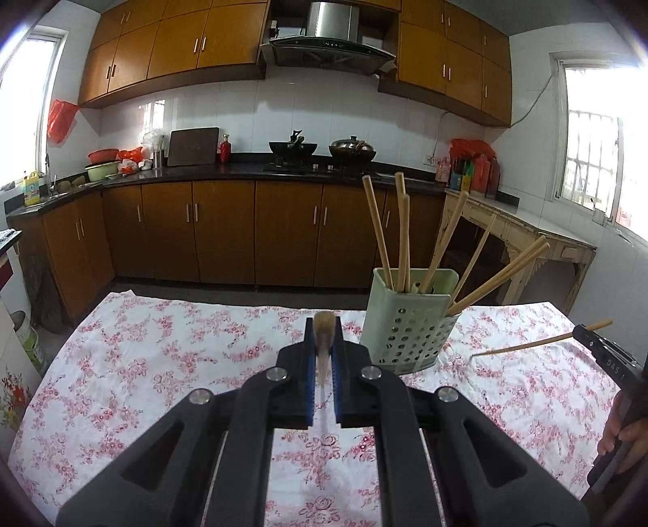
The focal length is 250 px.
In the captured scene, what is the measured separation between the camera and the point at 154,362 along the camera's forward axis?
280 mm

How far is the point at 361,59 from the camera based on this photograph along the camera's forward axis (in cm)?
122.0

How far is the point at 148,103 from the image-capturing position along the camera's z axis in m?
1.374

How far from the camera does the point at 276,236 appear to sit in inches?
56.95

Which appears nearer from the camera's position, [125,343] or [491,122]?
[125,343]

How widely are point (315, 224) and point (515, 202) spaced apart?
63.84 inches

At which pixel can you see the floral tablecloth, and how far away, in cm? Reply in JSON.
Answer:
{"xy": [161, 356], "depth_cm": 29.3}

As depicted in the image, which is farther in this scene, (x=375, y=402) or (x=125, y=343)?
(x=125, y=343)

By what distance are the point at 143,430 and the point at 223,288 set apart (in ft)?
4.879

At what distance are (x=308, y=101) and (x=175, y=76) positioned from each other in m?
1.025

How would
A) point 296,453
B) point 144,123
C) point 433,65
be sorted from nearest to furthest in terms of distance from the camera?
point 296,453 → point 433,65 → point 144,123

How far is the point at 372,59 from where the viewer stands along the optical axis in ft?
3.919

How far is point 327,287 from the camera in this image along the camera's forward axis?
166.1cm

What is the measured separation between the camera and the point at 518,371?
31.8 cm

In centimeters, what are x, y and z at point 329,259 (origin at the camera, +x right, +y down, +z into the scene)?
(3.7, -3.3, 155.8)

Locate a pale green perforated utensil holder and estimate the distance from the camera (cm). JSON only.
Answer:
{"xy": [408, 324], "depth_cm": 28.4}

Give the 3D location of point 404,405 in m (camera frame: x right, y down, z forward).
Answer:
(0.025, 0.043, 0.065)

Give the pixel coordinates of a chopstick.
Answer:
[324,328]

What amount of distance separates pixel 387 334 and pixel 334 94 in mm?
1902

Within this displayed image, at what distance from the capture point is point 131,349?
286 millimetres
